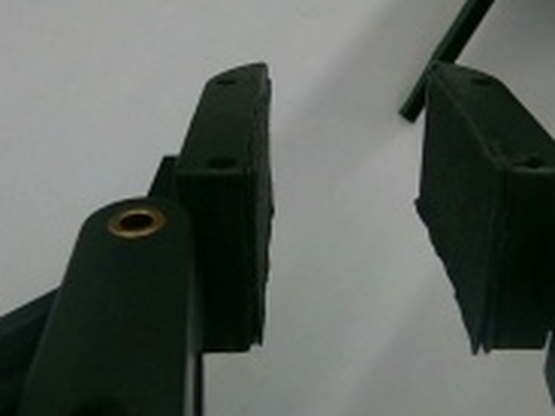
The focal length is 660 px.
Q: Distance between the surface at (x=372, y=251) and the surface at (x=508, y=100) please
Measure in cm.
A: 7.8
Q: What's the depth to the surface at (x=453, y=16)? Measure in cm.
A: 21.6
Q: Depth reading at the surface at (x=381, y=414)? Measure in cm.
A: 14.6
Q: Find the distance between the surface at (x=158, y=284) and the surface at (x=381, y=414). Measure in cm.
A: 9.4
